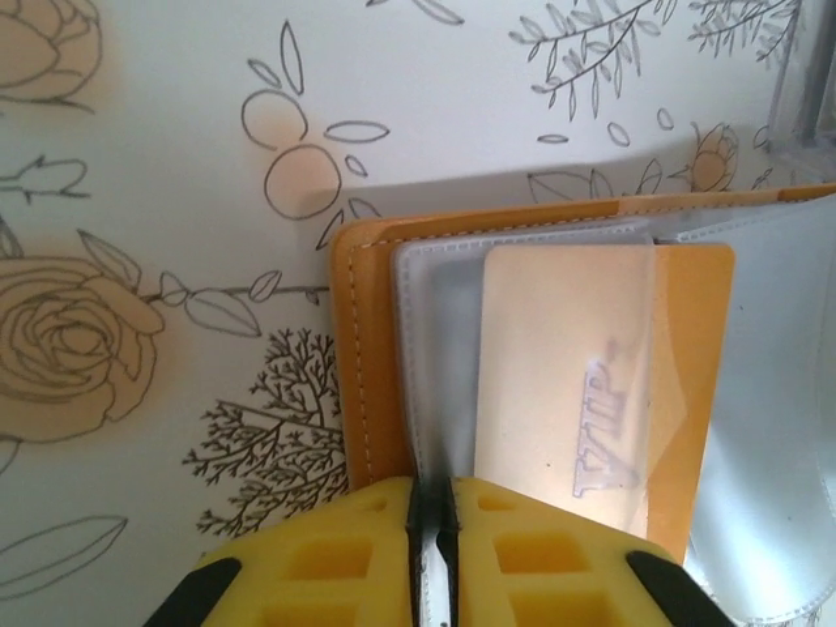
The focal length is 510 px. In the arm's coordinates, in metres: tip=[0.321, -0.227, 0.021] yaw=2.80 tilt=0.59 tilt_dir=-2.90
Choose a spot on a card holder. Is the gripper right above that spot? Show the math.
Card holder: at (359, 366)
Going straight down, the gripper lands at: (432, 500)
Gap right in the image ≈ -0.013 m
Gap up in the image ≈ 0.026 m
Image right, in the arm's axes = (cos(yaw), sin(yaw)) = (cos(2.80), sin(2.80)) = (-0.942, 0.335)
Image up, in the arm's axes = (-sin(yaw), cos(yaw)) = (-0.335, -0.942)
Move = gap right * image right + gap up * image up = -0.013 * (-0.942, 0.335) + 0.026 * (-0.335, -0.942) = (0.004, -0.029) m
Goal = tip + move = (0.321, -0.227) + (0.004, -0.029) = (0.325, -0.256) m
Distance to move = sqrt(0.004^2 + (-0.029)^2) = 0.029 m
Lined up (within 0.02 m)? 0.029 >= 0.02, so no
